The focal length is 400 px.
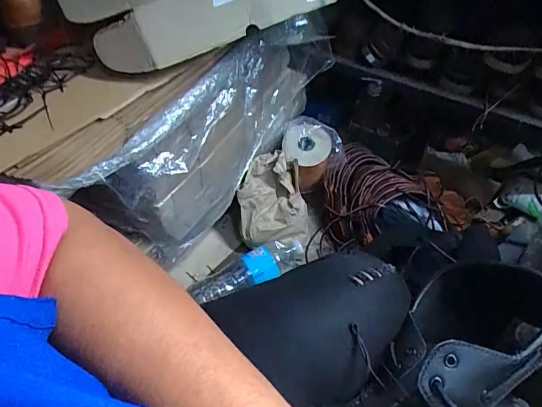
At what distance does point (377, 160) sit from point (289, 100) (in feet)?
0.795

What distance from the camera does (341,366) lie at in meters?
0.330

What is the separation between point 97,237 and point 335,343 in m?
0.207

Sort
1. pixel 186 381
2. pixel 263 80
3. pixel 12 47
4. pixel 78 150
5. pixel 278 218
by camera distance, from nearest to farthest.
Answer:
pixel 186 381
pixel 78 150
pixel 12 47
pixel 263 80
pixel 278 218

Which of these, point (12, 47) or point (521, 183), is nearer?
point (12, 47)

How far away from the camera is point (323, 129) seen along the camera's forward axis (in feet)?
2.705

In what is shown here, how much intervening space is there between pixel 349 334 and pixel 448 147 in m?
0.692

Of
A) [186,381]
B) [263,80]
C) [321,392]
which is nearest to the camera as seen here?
[186,381]

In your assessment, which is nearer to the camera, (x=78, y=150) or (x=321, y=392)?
(x=321, y=392)

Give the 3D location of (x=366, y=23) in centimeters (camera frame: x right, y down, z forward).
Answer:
(15.9, -30.0, 67.0)

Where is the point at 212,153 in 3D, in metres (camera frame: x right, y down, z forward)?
(-0.093, -0.079, 0.641)

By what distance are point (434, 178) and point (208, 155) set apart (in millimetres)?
478

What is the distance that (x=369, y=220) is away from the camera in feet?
2.692

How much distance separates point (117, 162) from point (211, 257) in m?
0.429

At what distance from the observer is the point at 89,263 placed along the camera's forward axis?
0.236m

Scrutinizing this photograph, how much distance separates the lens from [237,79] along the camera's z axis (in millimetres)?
584

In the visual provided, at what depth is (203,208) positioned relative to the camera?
0.657 metres

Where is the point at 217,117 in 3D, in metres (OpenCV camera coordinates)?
(-0.073, -0.117, 0.548)

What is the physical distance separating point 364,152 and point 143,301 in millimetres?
707

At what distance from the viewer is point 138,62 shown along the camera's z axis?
1.825ft

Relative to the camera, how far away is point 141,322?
226 mm

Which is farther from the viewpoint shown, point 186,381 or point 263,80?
point 263,80

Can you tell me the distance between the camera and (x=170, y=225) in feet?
2.027
